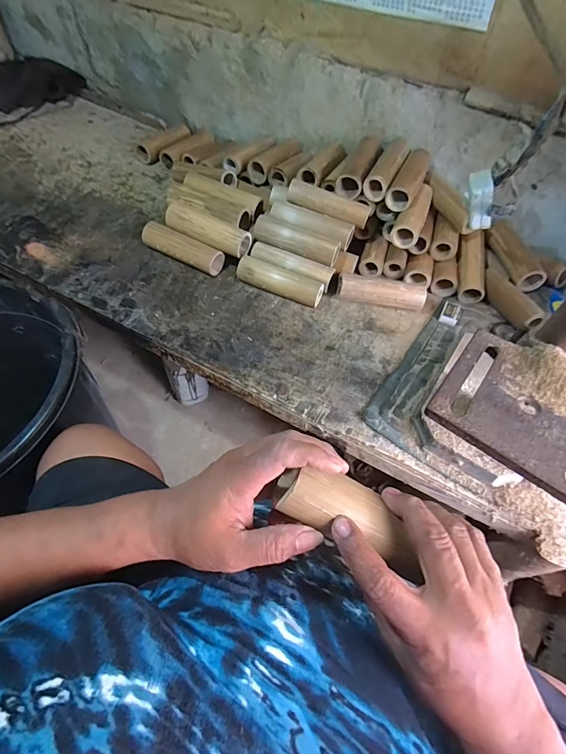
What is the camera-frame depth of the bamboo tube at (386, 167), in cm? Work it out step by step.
Edge pixels: (401, 139), (367, 200)
Real size across the view ≈ 15.7 cm
Size in the image = sqrt((401 - 367)^2 + (200 - 139)^2) = 70 px
Focal length ≈ 380 px
Depth = focal length * real size / size in the image = 380 * 15.7 / 70 = 85.2 cm
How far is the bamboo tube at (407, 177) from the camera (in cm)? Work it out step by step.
Edge pixels: (426, 151), (391, 211)
Real size across the view ≈ 15.2 cm
Size in the image = sqrt((426 - 391)^2 + (211 - 151)^2) = 69 px
Depth = focal length * real size / size in the image = 380 * 15.2 / 69 = 83.7 cm
